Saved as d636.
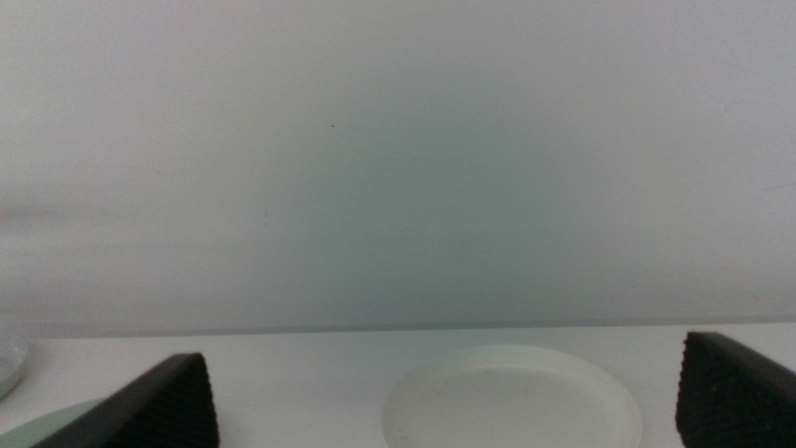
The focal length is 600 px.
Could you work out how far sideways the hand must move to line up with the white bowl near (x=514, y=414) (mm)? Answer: 64 to the right
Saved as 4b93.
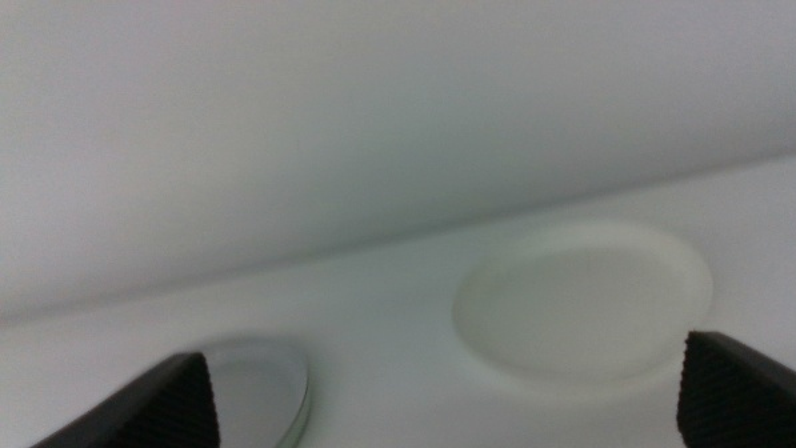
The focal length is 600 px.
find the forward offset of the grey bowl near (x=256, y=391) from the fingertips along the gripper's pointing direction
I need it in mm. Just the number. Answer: 284
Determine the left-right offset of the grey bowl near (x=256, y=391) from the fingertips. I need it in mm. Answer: 133 to the left
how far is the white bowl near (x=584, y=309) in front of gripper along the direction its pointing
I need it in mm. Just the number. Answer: 313
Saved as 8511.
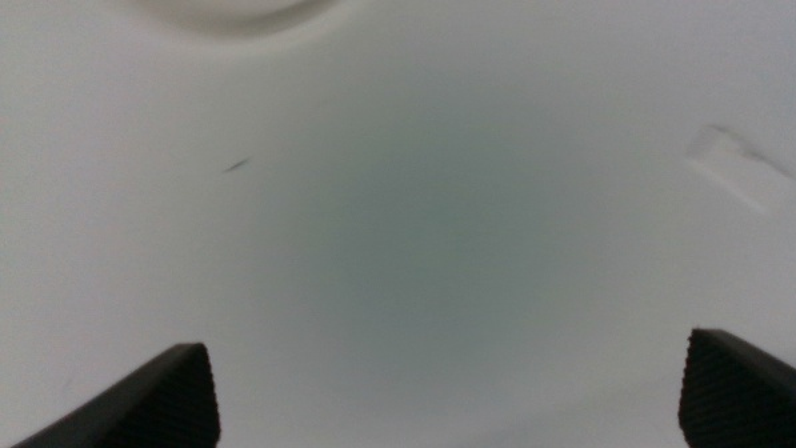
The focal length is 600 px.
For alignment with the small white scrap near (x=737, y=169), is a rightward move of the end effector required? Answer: yes
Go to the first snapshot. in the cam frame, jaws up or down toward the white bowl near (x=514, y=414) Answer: down
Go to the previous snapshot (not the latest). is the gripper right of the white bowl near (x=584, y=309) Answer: no
